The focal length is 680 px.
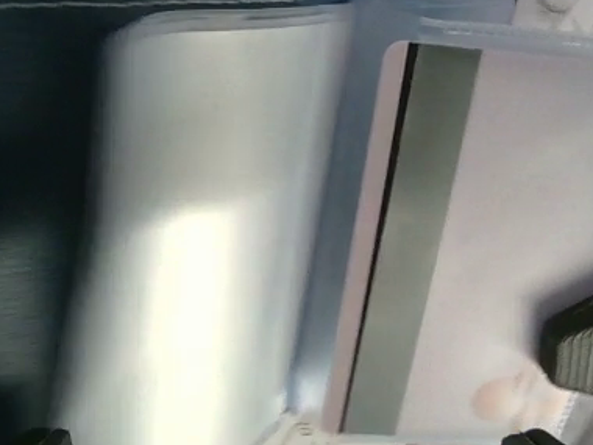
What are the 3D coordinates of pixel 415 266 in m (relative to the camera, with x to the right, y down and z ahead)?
(0.023, 0.008, 0.133)

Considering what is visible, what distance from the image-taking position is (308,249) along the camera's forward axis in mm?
137

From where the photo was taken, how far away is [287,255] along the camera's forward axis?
0.457 ft

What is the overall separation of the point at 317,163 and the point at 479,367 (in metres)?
0.055

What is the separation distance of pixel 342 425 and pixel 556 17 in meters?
0.167

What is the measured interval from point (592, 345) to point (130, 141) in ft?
0.318

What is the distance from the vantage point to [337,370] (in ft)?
0.472

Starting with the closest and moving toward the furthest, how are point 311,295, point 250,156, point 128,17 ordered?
point 128,17 → point 250,156 → point 311,295

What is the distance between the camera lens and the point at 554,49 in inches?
4.55

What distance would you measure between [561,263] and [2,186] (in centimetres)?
10.3

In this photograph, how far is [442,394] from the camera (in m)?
0.146

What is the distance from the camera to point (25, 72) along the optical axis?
0.302 ft

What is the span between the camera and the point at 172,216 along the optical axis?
0.115 m

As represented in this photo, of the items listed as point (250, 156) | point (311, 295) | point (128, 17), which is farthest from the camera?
point (311, 295)

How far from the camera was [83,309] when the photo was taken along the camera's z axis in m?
0.111

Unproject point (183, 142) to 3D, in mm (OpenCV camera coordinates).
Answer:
(-19, -13, 113)

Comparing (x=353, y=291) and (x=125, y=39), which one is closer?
(x=125, y=39)

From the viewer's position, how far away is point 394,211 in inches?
5.02

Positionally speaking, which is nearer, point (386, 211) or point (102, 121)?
point (102, 121)

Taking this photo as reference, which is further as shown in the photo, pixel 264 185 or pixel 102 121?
pixel 264 185

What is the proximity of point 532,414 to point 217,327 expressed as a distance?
0.073 meters

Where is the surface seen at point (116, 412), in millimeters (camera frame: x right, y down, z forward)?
(-33, 35, 122)

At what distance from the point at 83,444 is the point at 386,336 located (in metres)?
0.062
